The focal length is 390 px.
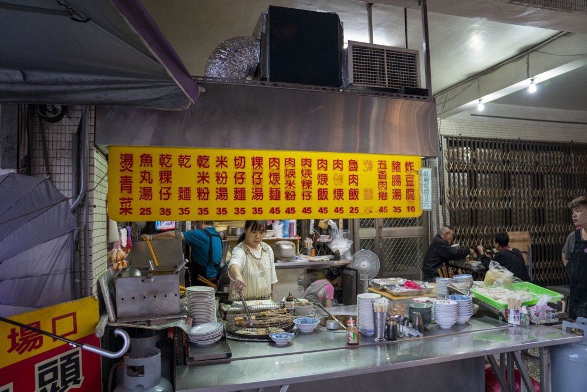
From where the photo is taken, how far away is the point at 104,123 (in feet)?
8.49

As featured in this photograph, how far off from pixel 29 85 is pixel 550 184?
920 centimetres

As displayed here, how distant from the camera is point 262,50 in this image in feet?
9.95

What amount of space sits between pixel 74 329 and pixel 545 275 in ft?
28.6

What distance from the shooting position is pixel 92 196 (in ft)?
8.15

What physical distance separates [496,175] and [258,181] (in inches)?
259

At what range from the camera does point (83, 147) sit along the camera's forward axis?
2.48 meters

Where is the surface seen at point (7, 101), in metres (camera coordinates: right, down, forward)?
(-1.62, -0.53, 2.18)

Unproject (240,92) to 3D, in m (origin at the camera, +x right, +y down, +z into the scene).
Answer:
(-0.39, -0.76, 2.86)

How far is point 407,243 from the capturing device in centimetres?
791

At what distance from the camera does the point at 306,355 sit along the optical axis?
253 cm

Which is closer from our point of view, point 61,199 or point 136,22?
point 136,22

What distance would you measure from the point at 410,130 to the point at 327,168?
0.79m

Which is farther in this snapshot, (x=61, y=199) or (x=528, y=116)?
(x=528, y=116)

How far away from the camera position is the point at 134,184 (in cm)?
273

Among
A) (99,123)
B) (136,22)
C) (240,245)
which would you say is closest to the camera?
(136,22)

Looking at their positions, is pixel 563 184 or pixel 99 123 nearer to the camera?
pixel 99 123

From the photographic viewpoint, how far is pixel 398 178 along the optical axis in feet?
10.8

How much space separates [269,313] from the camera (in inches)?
124

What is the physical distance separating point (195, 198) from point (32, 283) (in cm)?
110

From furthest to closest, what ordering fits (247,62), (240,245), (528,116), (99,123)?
(528,116) → (240,245) → (247,62) → (99,123)

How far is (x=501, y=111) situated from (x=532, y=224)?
2413 mm

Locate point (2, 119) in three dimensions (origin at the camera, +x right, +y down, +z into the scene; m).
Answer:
(-1.77, -0.47, 2.35)
